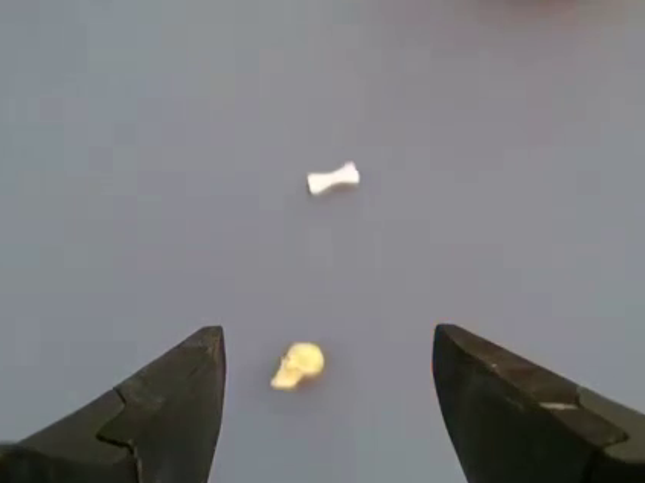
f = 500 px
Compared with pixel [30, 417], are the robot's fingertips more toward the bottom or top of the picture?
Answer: Top.
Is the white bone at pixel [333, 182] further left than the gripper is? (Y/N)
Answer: N.
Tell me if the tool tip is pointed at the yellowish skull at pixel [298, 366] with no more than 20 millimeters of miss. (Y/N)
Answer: N.
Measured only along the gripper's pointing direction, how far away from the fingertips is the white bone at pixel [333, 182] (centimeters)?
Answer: 13.8
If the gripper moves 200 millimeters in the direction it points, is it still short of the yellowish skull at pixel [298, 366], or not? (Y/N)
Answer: N.
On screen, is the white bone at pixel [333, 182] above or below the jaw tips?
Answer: Above.
